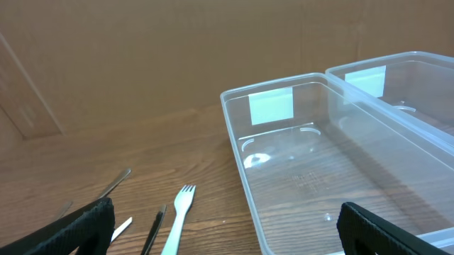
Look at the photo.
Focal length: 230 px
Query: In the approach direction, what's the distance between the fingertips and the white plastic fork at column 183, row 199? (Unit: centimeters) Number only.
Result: 17.7
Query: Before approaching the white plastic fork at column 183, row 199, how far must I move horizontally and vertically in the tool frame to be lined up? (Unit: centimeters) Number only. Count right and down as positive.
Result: [-6.2, 16.2]
